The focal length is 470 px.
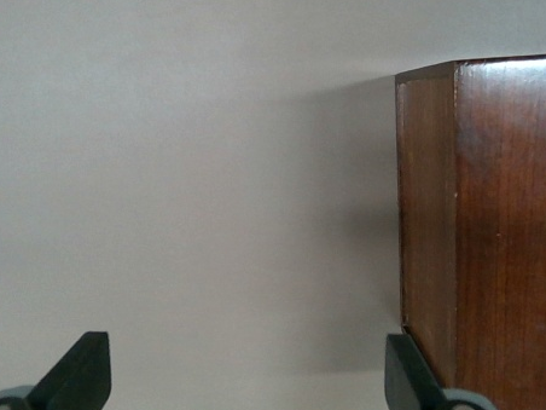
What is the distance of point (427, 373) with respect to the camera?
12.8 centimetres

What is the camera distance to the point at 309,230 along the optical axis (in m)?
0.633

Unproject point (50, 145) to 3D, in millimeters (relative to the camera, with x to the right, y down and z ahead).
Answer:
(-296, -79, 619)

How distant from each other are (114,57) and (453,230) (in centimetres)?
45.7

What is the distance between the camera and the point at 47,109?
1.997ft

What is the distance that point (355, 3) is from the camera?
569mm

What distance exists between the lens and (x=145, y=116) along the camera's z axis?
607 millimetres

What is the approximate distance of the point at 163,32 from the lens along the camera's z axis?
1.915 ft

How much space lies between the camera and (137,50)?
0.589m

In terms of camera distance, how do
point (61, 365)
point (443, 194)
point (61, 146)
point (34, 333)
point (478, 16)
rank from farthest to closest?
1. point (34, 333)
2. point (61, 146)
3. point (478, 16)
4. point (443, 194)
5. point (61, 365)

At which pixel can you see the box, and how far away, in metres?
(539, 237), 0.409 metres

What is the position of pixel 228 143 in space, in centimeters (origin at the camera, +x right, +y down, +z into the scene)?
(-5.8, -8.1, 61.1)

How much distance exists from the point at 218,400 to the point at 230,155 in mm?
358

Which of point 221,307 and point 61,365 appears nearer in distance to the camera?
point 61,365

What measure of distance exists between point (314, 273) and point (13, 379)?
46.5cm

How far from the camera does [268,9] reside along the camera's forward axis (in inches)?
22.59

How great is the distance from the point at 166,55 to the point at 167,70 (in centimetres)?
2.0

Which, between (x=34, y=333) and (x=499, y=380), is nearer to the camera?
(x=499, y=380)
